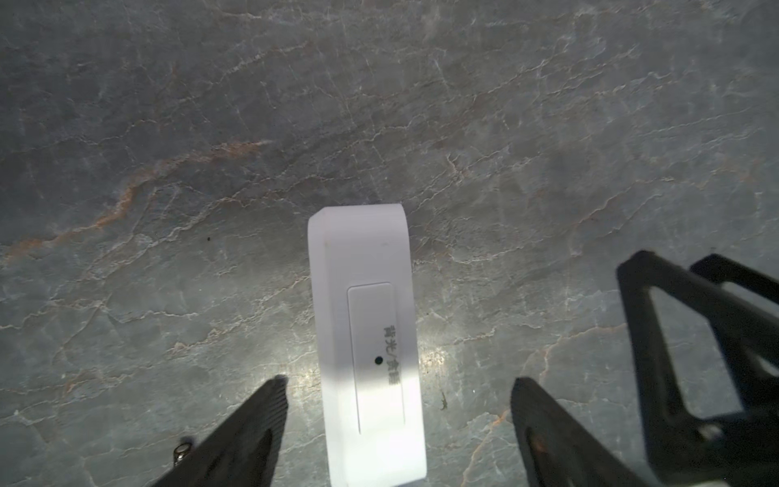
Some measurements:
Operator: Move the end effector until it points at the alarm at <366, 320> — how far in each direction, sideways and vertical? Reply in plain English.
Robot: Approximately 1.1 centimeters left and 0.3 centimeters up.
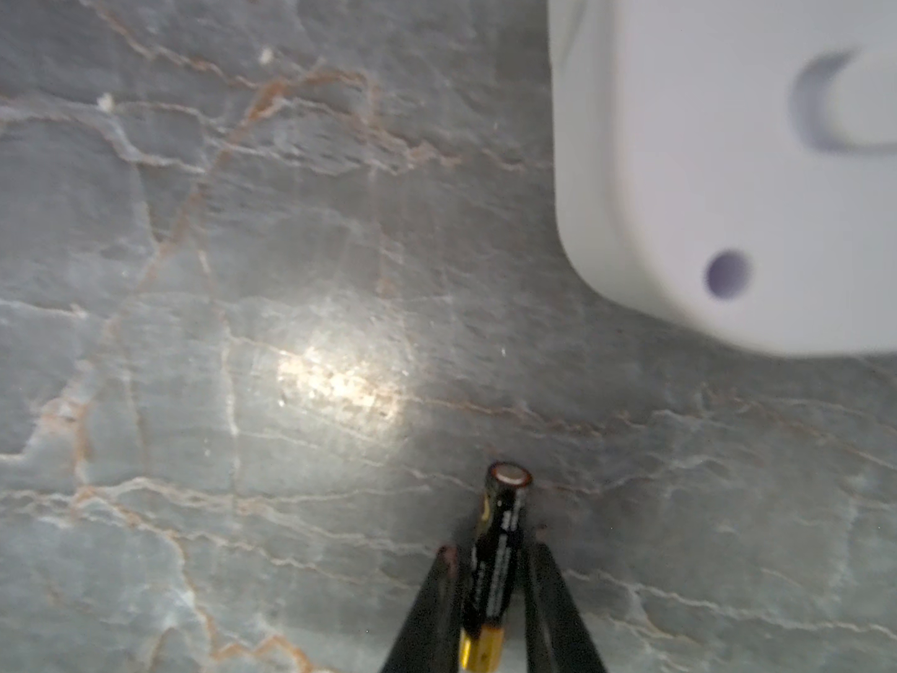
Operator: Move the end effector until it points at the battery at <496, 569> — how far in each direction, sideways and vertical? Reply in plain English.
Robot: Approximately 0.1 centimeters right and 0.5 centimeters up.
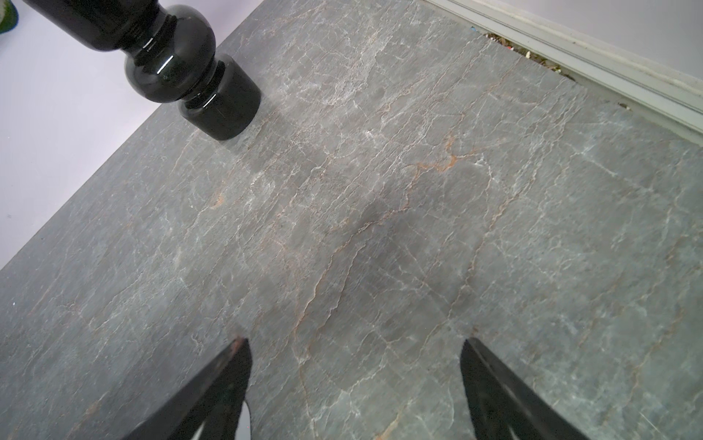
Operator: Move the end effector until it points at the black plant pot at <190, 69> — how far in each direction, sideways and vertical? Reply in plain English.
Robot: Approximately 16.4 centimeters left and 9.8 centimeters up.
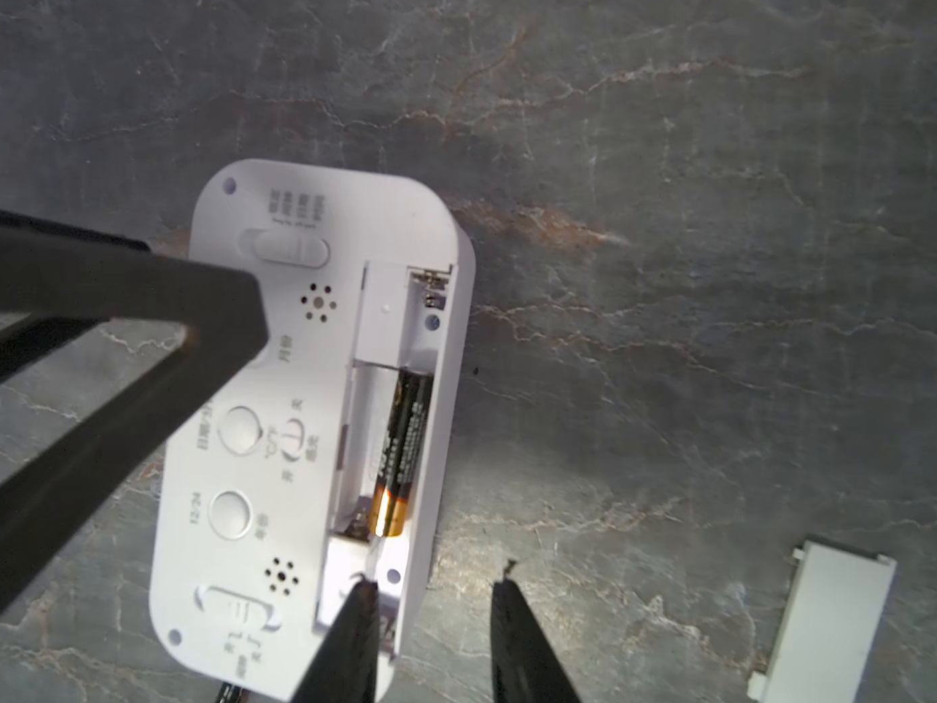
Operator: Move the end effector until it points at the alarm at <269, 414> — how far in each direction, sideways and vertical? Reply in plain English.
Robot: Approximately 4.4 centimeters left and 1.9 centimeters up.
